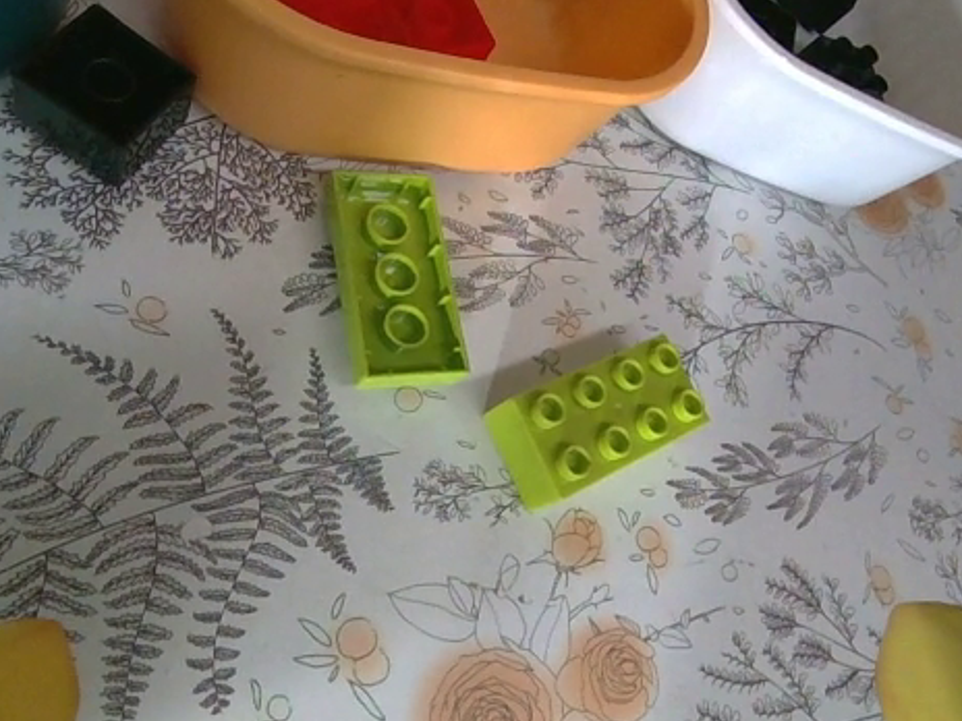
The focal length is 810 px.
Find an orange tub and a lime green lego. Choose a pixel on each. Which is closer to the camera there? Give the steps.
Orange tub: pixel (598, 13), depth ≈ 28.4 cm
Lime green lego: pixel (569, 434), depth ≈ 22.8 cm
Compare the depths: 22.8 < 28.4
Closer: lime green lego
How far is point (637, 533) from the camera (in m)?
0.249
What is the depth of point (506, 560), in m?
0.228
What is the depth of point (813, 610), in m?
0.268
